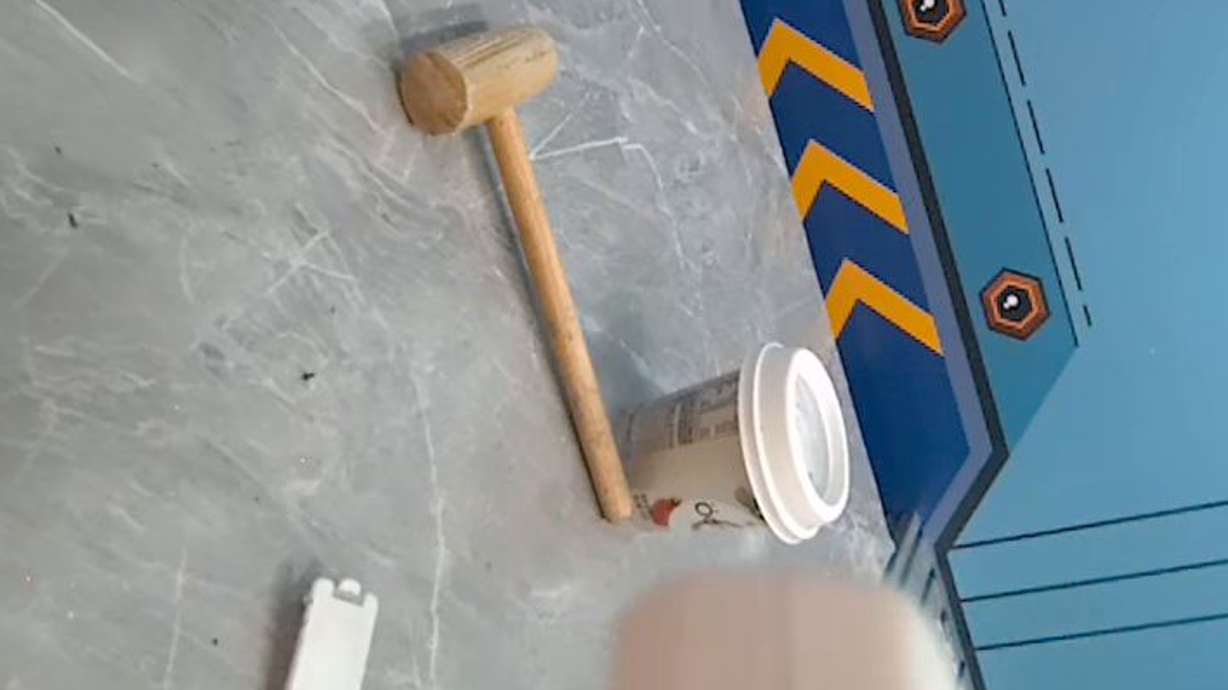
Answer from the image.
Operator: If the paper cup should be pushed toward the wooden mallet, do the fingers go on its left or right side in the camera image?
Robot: right
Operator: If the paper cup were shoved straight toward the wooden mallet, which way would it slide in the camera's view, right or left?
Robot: left
